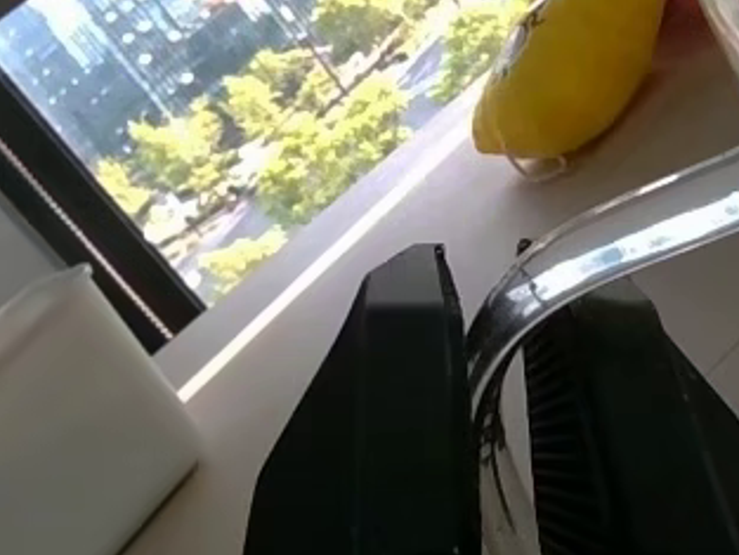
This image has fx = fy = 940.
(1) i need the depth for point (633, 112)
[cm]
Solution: I'd say 39.5cm.
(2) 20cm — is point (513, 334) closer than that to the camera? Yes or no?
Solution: Yes.
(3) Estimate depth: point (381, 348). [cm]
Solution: About 7.6cm.
